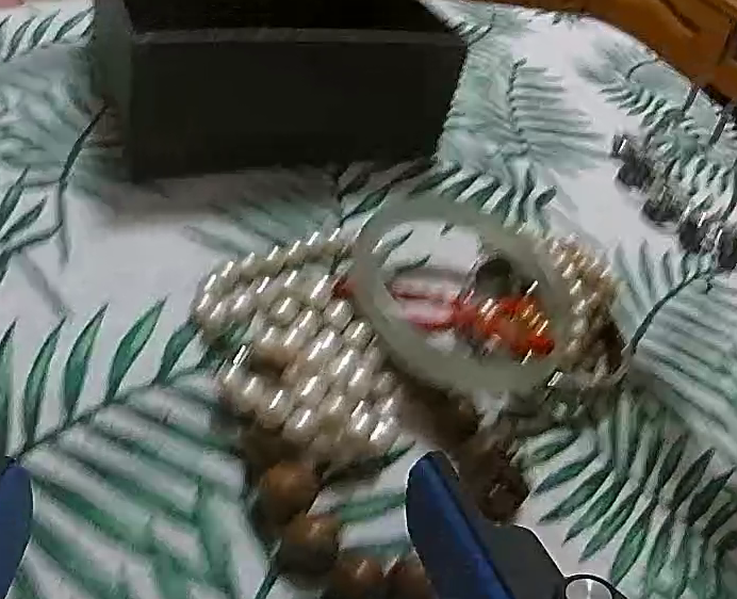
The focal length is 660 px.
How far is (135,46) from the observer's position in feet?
0.59

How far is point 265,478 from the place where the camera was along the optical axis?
146 mm

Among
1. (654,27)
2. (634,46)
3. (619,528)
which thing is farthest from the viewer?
(654,27)

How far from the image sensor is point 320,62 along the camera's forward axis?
214 millimetres

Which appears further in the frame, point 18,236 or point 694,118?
point 694,118

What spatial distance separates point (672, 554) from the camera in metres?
0.17

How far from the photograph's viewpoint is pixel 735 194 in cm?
34.5

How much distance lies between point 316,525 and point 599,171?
241 mm

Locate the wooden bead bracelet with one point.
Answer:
(331, 532)

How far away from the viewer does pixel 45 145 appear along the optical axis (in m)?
0.22

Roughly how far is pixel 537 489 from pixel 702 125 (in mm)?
342

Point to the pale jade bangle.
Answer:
(464, 306)

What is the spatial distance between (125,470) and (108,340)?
41 mm

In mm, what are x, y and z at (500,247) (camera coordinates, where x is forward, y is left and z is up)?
(215, -44, 17)

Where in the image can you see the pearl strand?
(305, 339)

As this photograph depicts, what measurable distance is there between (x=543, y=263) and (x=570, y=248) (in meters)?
0.03

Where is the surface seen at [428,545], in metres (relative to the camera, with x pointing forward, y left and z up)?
(0.110, -0.012, -0.043)

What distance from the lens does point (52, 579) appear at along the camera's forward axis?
0.407 feet

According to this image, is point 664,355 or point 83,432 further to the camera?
point 664,355

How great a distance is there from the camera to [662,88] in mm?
428
